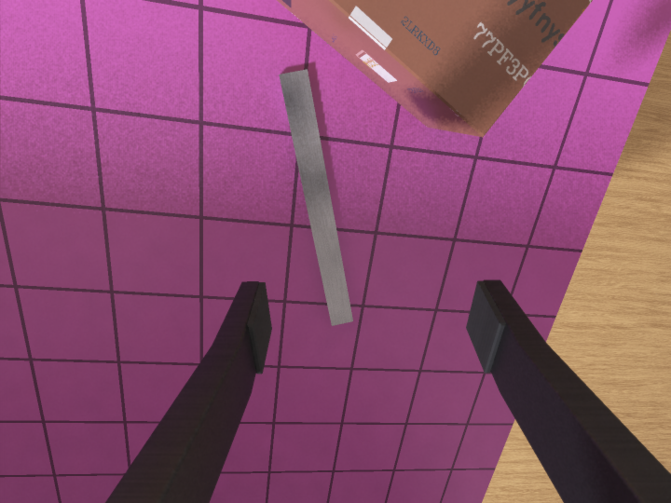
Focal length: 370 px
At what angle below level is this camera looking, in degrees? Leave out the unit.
67
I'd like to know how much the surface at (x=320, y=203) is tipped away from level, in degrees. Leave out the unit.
0
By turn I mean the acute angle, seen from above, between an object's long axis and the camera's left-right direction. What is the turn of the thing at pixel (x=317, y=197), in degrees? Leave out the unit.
80
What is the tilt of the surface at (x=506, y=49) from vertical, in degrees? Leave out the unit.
90
